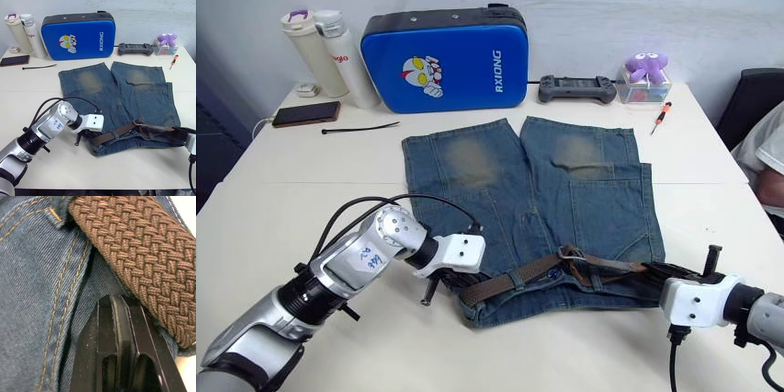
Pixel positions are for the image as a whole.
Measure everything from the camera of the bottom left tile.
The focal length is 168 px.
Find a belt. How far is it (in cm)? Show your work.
Location: (156, 268)
Edge pixels: (122, 282), (183, 227)
Apparent span = sqrt((183 - 122)^2 + (282 - 227)^2) = 82 px
Real span ≈ 3.5 cm
Depth = focal length * real span / apparent span = 168 * 3.5 / 82 = 7.2 cm
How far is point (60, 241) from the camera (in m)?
0.089
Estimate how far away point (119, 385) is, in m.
0.062
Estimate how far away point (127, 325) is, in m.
0.064
